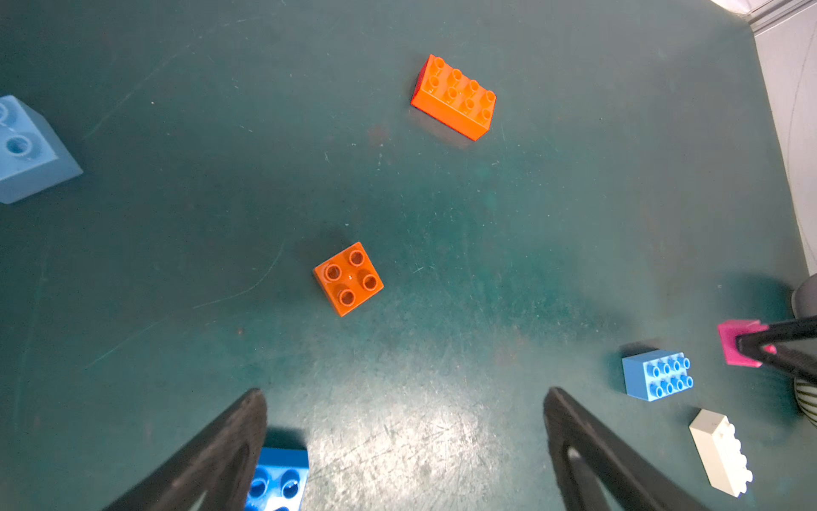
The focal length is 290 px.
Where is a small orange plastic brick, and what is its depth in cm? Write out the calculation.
Position in the image: (449, 96)
Endpoints: (419, 77), (491, 119)
Apparent size = √((491 − 419)² + (119 − 77)²) = 83 px
Physical size ≈ 6.4 cm
Distance = focal length × physical size ÷ apparent size = 290 × 6.4 ÷ 83 = 22.4 cm
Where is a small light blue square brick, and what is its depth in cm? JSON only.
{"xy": [656, 377], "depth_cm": 25.2}
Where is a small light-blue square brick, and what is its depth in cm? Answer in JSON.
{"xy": [282, 471], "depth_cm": 14.7}
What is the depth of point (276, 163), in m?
0.180
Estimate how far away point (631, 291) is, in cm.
28.6
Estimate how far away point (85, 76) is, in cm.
15.0
